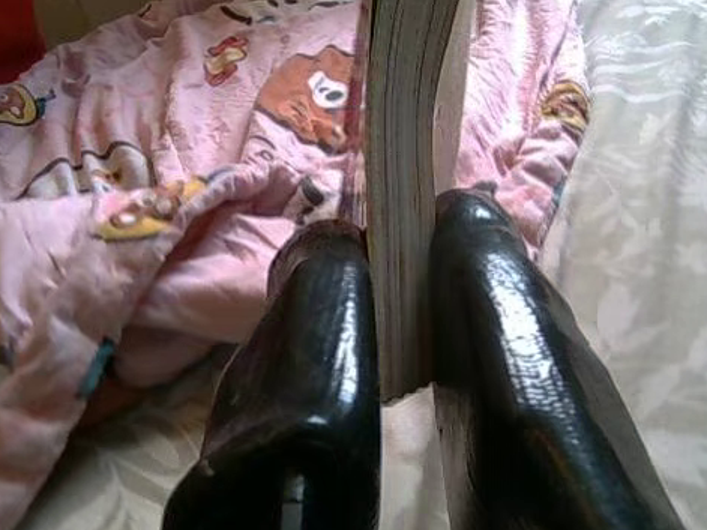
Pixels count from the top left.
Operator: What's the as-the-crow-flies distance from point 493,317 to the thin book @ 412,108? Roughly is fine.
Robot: 3 centimetres
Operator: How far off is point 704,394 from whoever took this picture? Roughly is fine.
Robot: 33 centimetres
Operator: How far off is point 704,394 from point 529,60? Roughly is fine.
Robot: 42 centimetres
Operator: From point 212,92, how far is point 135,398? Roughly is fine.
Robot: 43 centimetres
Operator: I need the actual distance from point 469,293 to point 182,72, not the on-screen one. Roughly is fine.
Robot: 75 centimetres
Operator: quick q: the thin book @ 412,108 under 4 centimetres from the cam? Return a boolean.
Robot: false
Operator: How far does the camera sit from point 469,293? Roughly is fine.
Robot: 7 centimetres
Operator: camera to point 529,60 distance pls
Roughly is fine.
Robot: 63 centimetres
